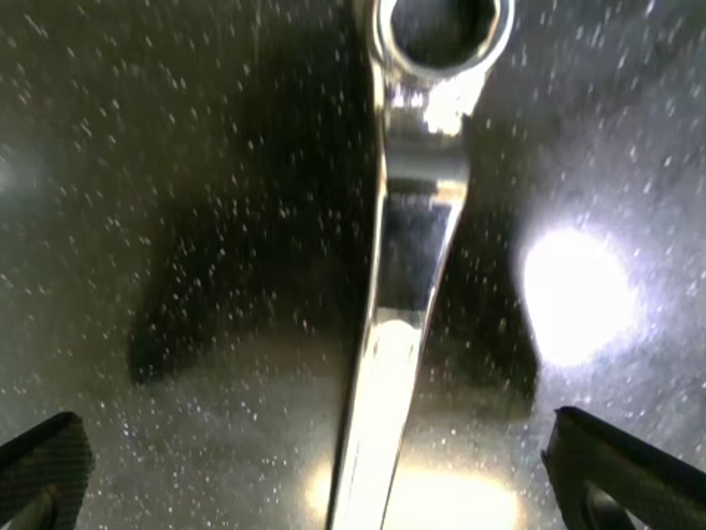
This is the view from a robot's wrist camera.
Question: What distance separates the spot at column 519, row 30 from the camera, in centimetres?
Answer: 8.7cm

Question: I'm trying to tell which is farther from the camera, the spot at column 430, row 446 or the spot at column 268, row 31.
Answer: the spot at column 430, row 446

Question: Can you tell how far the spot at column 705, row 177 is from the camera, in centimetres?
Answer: 9.6cm

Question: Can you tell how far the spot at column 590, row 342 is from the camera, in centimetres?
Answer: 10.6cm

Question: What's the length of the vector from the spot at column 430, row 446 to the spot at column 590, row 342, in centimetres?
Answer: 4.2cm

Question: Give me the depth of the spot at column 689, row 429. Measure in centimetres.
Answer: 11.3cm

